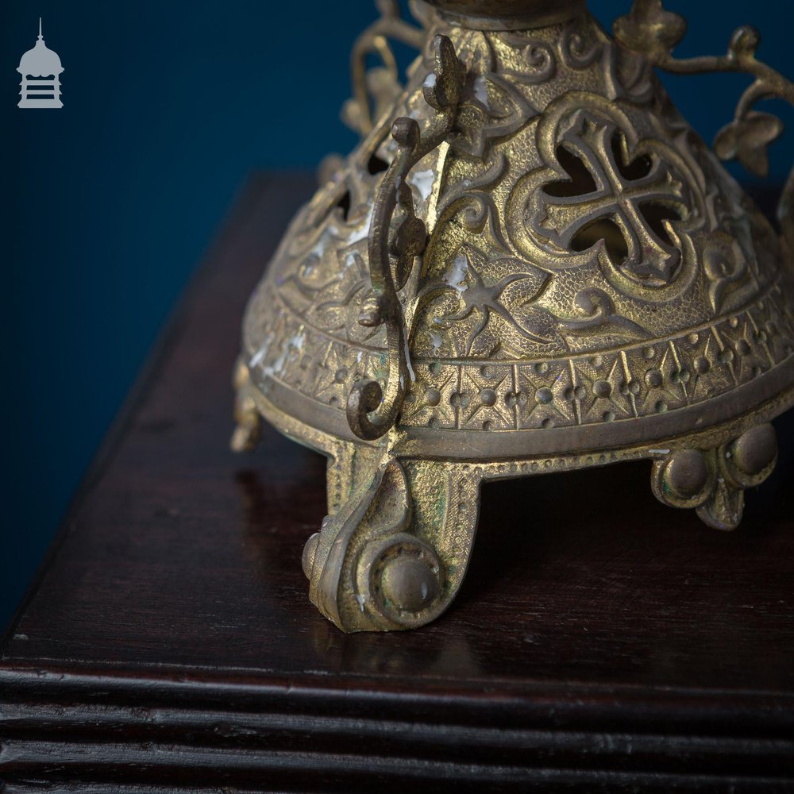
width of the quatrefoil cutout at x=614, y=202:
1.9 inches
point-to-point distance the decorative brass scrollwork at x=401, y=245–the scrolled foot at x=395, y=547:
3.1 inches
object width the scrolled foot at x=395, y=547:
1.5 inches
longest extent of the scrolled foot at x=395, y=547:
2.2 inches
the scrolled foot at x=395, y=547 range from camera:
19.5 inches
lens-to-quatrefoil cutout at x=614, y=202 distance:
20.4 inches
